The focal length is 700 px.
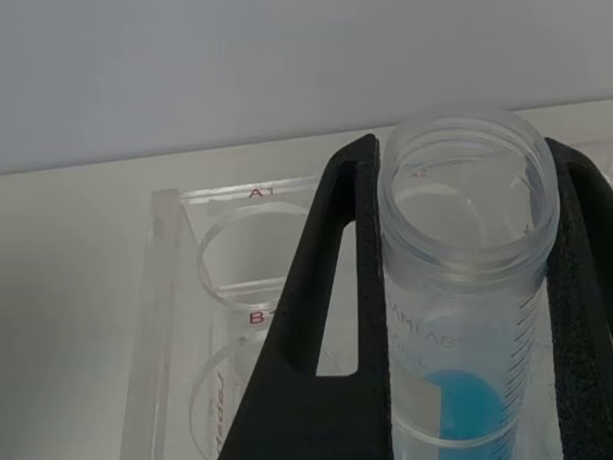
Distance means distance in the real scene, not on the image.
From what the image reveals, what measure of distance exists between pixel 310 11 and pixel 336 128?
59 mm

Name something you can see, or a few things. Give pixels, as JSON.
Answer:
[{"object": "clear blue-pigment tube", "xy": [466, 319]}]

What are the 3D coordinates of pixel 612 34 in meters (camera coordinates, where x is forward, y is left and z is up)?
(0.263, -0.123, 0.078)

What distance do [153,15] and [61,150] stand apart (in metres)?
0.077

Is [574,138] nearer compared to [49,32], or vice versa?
[49,32]

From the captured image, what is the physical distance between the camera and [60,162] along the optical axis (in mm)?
301

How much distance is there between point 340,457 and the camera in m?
0.071

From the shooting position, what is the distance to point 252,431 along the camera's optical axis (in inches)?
2.94

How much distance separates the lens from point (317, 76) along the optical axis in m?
0.274

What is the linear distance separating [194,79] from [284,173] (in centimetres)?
5.1

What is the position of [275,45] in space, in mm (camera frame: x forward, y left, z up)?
(261, 11, 69)

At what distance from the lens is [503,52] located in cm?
26.8

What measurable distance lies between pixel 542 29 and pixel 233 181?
0.137 m

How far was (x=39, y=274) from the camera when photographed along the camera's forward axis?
27.9cm

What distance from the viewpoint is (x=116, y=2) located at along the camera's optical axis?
0.245 meters

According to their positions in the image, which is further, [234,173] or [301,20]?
[234,173]

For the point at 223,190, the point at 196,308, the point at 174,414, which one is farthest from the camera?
the point at 223,190

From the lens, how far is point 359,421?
0.244ft
